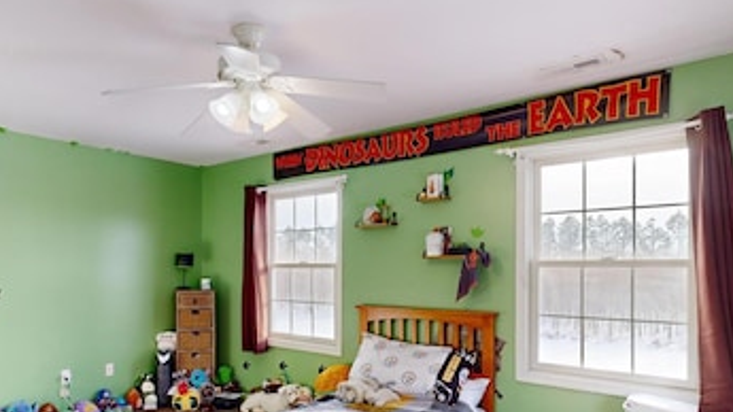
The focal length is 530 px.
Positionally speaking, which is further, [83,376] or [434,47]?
[83,376]

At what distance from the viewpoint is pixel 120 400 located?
4.47m

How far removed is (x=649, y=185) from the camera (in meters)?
3.44

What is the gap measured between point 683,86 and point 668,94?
0.25 feet

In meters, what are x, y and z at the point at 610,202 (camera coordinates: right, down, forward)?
(1.45, 0.01, 3.53)

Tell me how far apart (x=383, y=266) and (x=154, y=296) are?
2386 millimetres

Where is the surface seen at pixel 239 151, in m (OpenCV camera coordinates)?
(-1.26, -0.51, 5.04)

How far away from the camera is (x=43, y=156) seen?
4176 millimetres

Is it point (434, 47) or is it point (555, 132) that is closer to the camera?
point (434, 47)

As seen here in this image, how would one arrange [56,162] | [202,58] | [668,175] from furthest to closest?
[56,162] > [668,175] > [202,58]

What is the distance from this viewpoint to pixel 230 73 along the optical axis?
234 centimetres

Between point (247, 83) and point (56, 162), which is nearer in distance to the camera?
point (247, 83)

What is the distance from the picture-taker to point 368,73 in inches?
126

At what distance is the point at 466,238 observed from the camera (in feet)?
12.8

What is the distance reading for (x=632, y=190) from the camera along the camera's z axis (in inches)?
137

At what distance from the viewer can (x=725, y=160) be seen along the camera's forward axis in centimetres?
303

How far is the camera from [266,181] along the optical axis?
16.7 ft

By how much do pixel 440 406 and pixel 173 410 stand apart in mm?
2703

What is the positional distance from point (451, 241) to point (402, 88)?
1.17 m

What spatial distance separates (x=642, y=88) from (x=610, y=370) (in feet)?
5.45

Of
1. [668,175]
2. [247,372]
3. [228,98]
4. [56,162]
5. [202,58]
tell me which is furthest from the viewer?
[247,372]

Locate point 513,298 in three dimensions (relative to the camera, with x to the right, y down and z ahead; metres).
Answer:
(0.95, 0.64, 3.69)

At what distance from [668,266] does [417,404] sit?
5.40ft
